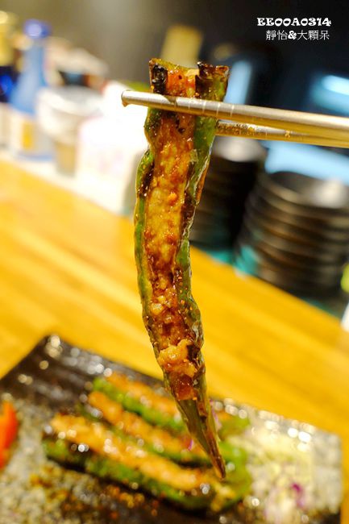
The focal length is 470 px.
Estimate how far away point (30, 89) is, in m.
0.829
